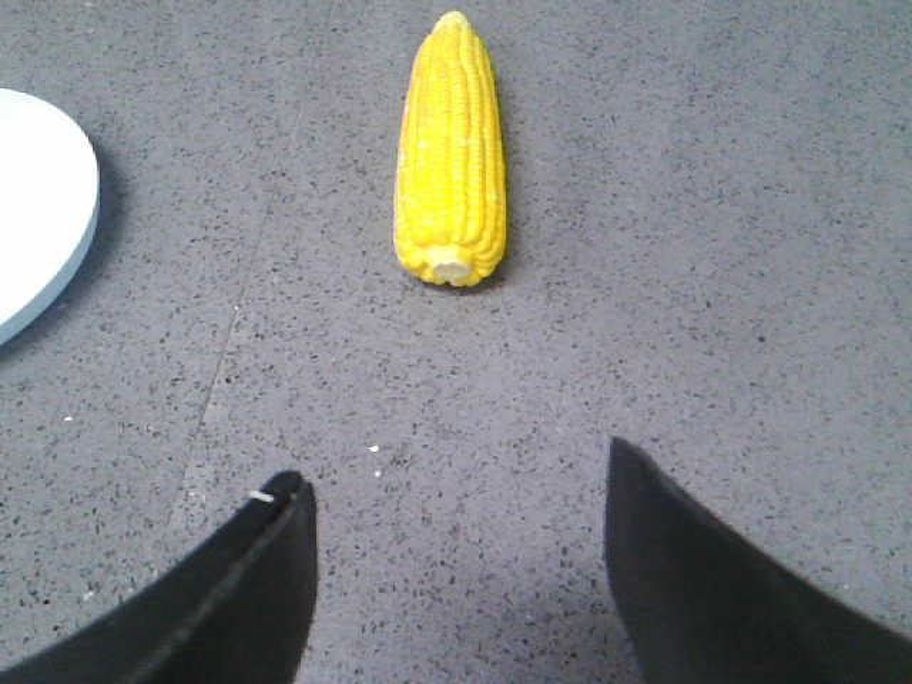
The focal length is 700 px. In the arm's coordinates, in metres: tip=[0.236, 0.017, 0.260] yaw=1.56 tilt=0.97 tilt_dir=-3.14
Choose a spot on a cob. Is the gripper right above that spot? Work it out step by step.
Cob: pixel (451, 177)
Going straight down, the gripper lands at: (481, 675)
Gap right in the image: about -0.006 m
Gap up in the image: about 0.190 m
Image right, in the arm's axes = (cos(yaw), sin(yaw)) = (cos(1.56), sin(1.56)) = (0.011, 1.000)
Image up, in the arm's axes = (-sin(yaw), cos(yaw)) = (-1.000, 0.011)
Move = gap right * image right + gap up * image up = -0.006 * (0.011, 1.000) + 0.190 * (-1.000, 0.011) = (-0.190, -0.004) m
New position = tip + move = (0.236, 0.017) + (-0.190, -0.004) = (0.046, 0.013) m
Length of the move = sqrt((-0.190)^2 + (-0.004)^2) = 0.190 m
Lined up (within 0.02 m)? 0.190 >= 0.02, so no
